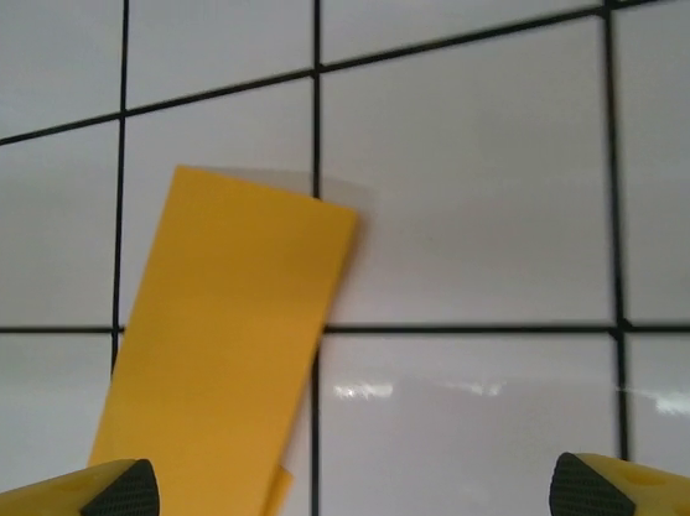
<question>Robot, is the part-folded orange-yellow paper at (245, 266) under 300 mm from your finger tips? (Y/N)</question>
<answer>Y</answer>
